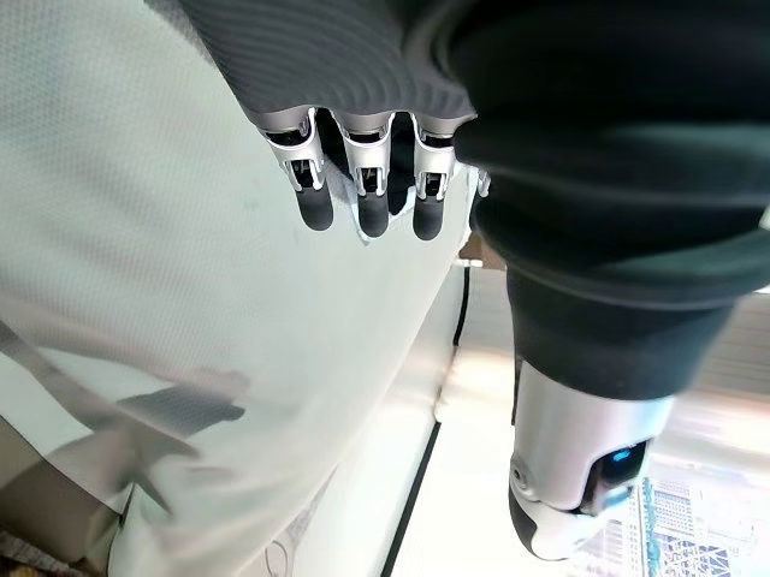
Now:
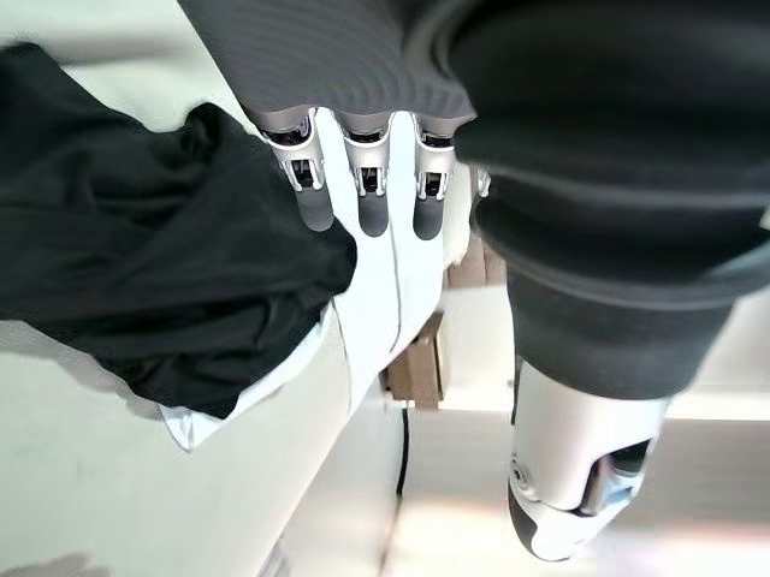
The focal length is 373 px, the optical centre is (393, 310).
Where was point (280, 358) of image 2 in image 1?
hidden
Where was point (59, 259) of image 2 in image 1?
out of view
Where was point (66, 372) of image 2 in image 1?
hidden
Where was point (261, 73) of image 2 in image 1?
on the gripper
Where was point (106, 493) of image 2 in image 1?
[374, 265]
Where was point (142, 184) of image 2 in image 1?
out of view
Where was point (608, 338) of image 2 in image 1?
on the gripper
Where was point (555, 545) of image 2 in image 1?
on the gripper
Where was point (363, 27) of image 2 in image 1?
on the gripper
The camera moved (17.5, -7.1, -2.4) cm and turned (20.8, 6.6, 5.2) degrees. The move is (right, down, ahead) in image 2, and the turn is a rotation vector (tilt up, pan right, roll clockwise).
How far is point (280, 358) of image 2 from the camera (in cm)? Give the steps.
In image 1: hidden, so can't triangulate
Depth by eye: about 41.2 cm
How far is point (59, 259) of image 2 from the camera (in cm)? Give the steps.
In image 1: out of view, so can't triangulate
Depth by eye: about 21.3 cm
